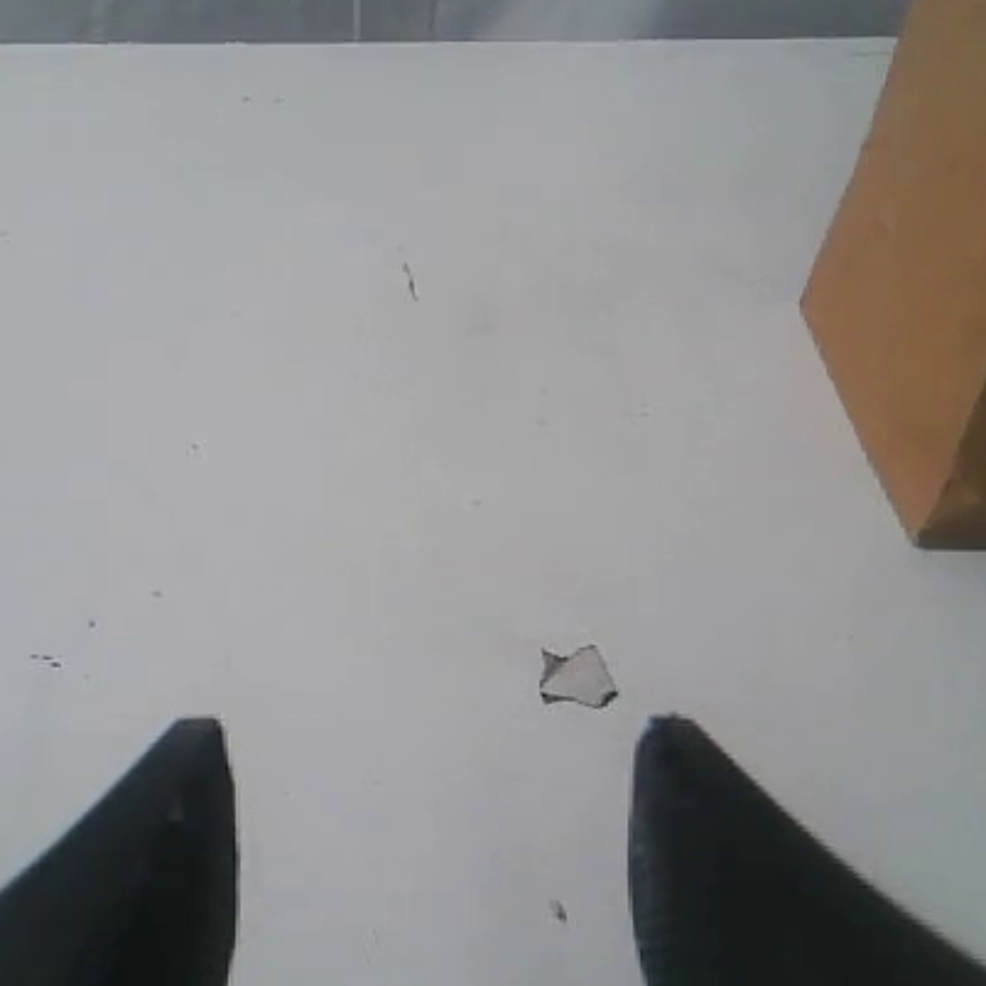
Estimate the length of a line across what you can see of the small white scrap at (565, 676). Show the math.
Real size ≈ 1.9 cm
Edge pixels: (540, 676), (611, 676)
Size in pixels = 611 - 540 = 71 px
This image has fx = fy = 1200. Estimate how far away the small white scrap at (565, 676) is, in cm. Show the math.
Depth = focal length · real size / size in pixels = 1200 · 1.9 / 71 = 32.1 cm
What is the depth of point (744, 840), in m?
0.091
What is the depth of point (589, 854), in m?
0.275
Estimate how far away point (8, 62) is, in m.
0.644
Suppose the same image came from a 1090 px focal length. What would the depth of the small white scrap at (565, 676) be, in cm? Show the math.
Depth = focal length · real size / size in pixels = 1090 · 1.9 / 71 = 29.2 cm
